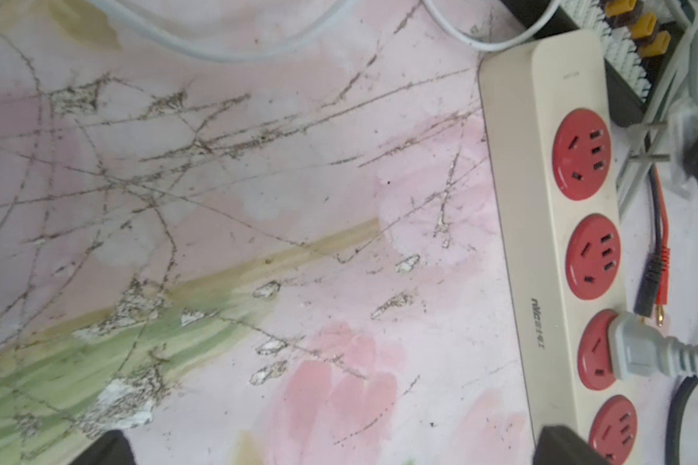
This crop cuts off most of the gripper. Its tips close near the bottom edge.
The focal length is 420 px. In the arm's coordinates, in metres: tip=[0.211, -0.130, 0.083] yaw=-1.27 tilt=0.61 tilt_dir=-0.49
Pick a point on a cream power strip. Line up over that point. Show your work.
Cream power strip: pixel (543, 87)
Going straight down, the gripper lands at: (253, 349)
Error right in the picture ≈ 0.112 m
Error up in the picture ≈ 0.093 m
Picture right, in the arm's axes = (cos(yaw), sin(yaw)) = (cos(-1.27), sin(-1.27)) = (0.296, -0.955)
Picture up, in the arm's axes = (-sin(yaw), cos(yaw)) = (0.955, 0.296)
Move = error right × picture right + error up × picture up = 0.112 × (0.296, -0.955) + 0.093 × (0.955, 0.296) = (0.122, -0.079) m
Goal = tip + move = (0.211, -0.130) + (0.122, -0.079) = (0.333, -0.209) m
Length of the move = √(0.122² + (-0.079)²) = 0.145 m
Already lined up (within 0.02 m)? 0.145 ≥ 0.02, so no
